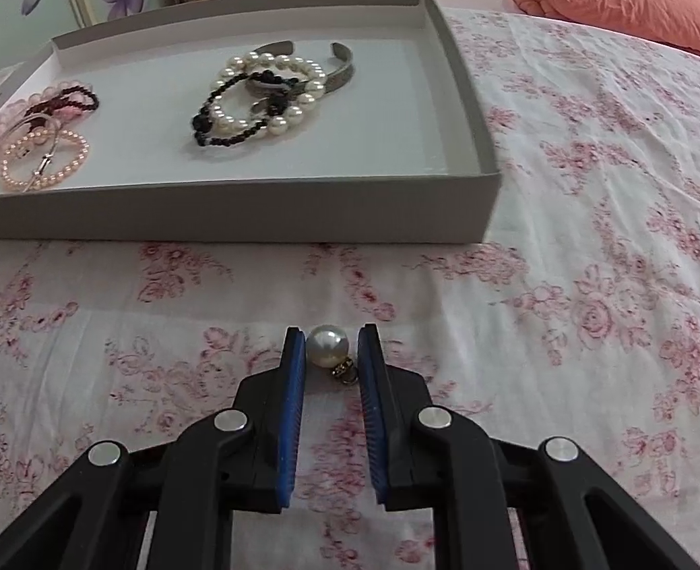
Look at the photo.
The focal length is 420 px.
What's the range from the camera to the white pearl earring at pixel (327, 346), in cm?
12.2 cm.
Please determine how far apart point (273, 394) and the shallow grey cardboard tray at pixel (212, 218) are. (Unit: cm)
7.7 cm.
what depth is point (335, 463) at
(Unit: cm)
11.3 cm.
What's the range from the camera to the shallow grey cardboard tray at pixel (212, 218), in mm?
142 mm.
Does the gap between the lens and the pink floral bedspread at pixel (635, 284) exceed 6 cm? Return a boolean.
True
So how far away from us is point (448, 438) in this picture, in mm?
75 mm.
